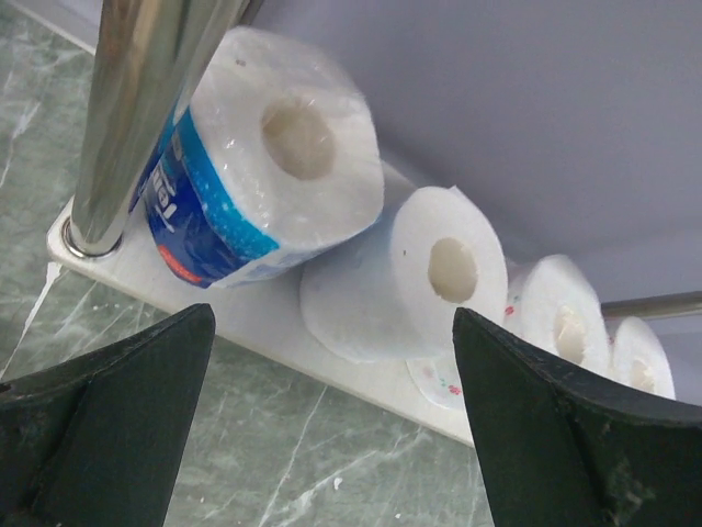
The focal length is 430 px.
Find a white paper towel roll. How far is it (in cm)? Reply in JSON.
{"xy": [381, 296], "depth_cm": 24.0}
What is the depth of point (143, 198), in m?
0.26
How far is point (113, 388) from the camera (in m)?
0.09
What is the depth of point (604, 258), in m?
0.48
